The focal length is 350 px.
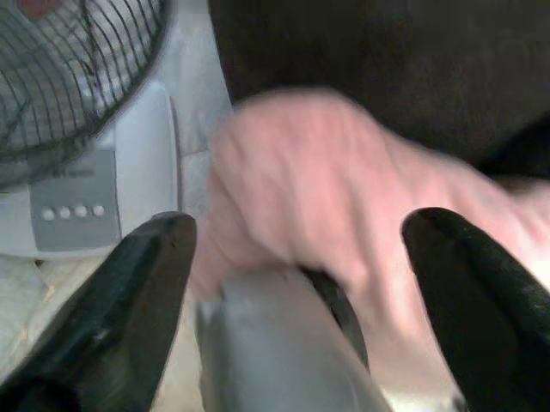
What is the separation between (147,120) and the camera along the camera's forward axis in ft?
1.46

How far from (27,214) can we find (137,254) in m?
0.40

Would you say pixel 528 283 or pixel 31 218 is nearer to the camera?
pixel 528 283

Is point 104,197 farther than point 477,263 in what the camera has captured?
Yes

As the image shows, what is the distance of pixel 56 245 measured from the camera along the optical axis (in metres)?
0.39

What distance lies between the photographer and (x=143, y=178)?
1.387ft

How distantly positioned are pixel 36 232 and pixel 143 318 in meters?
0.41

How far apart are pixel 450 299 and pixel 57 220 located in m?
0.42

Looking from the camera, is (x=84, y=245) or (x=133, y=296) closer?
(x=133, y=296)

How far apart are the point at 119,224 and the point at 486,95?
379 mm

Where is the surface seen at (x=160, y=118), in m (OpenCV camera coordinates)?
(-0.153, -0.110, 0.454)

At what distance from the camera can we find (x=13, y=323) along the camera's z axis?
1.312 ft

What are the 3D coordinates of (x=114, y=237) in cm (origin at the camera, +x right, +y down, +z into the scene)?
(-19.0, 4.0, 40.6)

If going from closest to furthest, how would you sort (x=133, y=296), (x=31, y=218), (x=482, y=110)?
(x=133, y=296) < (x=482, y=110) < (x=31, y=218)

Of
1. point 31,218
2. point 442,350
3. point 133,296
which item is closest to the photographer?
point 133,296

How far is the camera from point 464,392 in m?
0.07

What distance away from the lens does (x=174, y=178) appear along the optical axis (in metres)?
0.44

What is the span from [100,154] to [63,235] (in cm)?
10.1

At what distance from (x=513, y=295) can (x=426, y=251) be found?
1.18 inches

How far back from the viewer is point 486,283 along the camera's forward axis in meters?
0.07

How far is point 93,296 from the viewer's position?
6.1 cm

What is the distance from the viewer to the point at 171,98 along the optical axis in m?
0.48

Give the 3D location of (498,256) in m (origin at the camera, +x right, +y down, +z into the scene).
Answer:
(0.044, 0.011, 0.069)
